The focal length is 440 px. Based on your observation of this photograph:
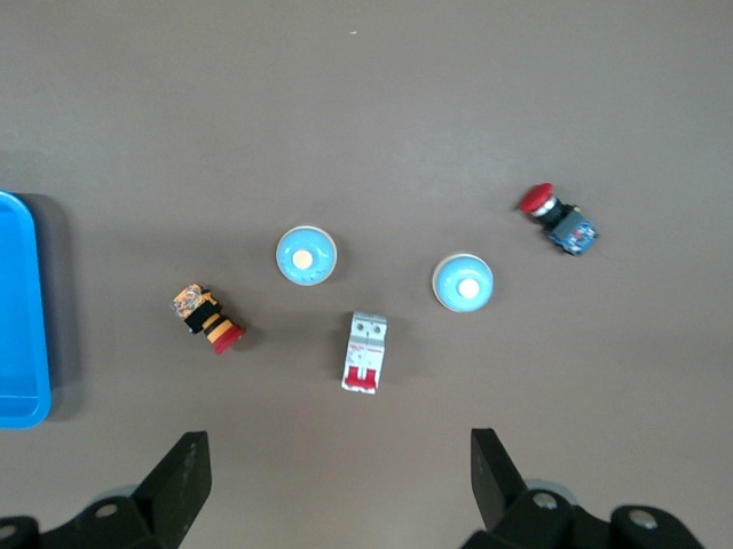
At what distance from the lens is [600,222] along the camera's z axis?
473 millimetres

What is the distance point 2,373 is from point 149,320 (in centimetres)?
18.8

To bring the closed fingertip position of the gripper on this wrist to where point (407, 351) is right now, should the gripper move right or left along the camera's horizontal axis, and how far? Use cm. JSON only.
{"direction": "right", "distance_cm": 5.4}

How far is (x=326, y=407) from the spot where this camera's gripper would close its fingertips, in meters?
0.36

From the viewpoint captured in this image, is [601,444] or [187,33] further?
[601,444]

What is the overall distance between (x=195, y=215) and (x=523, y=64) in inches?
14.84

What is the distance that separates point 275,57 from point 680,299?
1.662ft

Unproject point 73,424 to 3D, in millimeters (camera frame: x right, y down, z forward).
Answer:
(-351, 177, 522)

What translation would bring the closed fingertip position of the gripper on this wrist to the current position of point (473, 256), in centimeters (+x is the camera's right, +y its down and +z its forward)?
(12.1, -8.0, 30.6)

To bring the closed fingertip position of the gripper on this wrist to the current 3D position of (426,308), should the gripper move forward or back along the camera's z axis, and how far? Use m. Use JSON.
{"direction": "forward", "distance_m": 0.329}

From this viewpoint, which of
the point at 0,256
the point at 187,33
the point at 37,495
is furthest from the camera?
the point at 37,495

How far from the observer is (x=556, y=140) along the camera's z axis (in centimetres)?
45.9

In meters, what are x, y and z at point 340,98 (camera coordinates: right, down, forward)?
(-0.029, -0.183, 0.455)

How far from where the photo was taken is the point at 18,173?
0.47 meters

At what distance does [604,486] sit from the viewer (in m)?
0.53

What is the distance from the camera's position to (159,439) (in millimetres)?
524

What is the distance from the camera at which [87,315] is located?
1.632 ft

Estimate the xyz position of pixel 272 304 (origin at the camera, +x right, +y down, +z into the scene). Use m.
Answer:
(-0.108, 0.032, 0.494)

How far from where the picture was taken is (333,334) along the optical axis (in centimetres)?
49.9

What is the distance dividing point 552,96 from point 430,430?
389 millimetres

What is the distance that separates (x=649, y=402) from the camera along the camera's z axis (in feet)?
1.66

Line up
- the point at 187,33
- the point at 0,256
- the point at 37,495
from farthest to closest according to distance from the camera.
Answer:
the point at 37,495 > the point at 0,256 > the point at 187,33

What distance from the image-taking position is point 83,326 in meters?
0.50

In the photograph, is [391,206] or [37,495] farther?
[37,495]

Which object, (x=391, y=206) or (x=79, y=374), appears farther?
(x=79, y=374)

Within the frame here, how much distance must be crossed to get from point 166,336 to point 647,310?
0.54 m

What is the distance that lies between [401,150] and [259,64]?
0.17 meters
